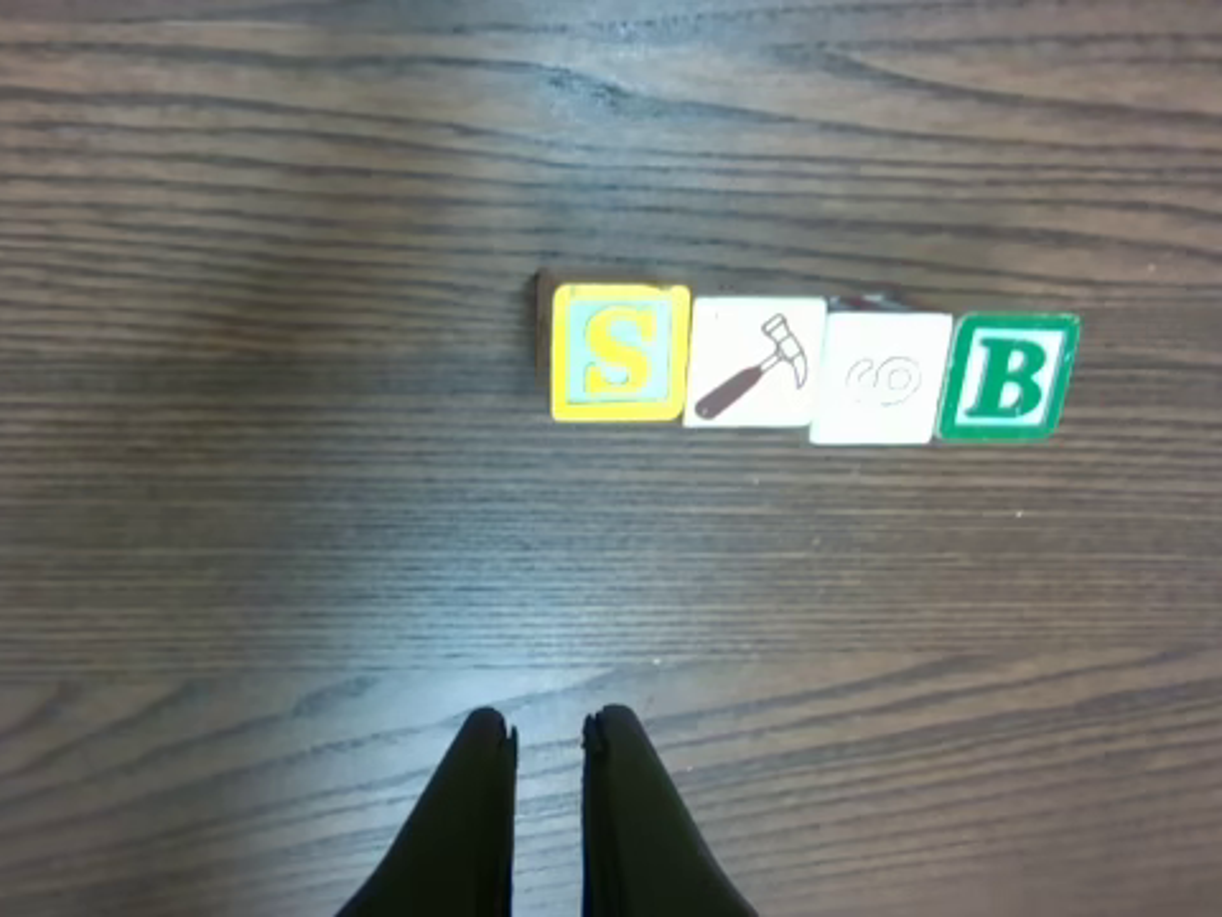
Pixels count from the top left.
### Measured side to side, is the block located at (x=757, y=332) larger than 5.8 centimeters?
nope

